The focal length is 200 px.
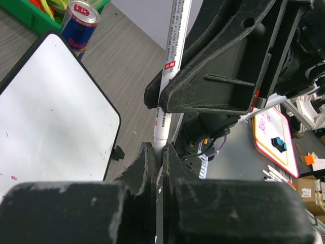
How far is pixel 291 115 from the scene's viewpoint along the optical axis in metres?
1.291

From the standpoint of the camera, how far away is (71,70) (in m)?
0.296

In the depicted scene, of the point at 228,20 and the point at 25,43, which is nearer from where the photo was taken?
the point at 228,20

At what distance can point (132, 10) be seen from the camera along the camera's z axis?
0.626 metres

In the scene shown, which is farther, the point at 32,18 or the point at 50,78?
the point at 32,18

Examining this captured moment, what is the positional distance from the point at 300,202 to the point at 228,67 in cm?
12.6

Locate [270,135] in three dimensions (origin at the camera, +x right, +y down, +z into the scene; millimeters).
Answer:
(452, 52, 830)

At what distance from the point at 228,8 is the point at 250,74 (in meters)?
0.052

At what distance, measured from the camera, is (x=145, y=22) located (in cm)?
64.3

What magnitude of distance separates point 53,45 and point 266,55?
255 millimetres

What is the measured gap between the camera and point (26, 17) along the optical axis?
38.4 centimetres

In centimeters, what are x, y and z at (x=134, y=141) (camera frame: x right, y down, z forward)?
(-6.3, 4.1, 44.4)

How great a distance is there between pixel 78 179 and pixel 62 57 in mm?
173

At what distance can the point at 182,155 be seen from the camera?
498 millimetres

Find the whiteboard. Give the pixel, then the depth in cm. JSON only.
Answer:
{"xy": [51, 112], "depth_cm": 25.1}

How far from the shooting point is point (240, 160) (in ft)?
2.162

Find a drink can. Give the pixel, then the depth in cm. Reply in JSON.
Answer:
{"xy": [80, 21], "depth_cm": 32.1}

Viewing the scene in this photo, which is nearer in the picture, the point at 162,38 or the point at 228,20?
the point at 228,20

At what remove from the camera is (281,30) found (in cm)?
15.2
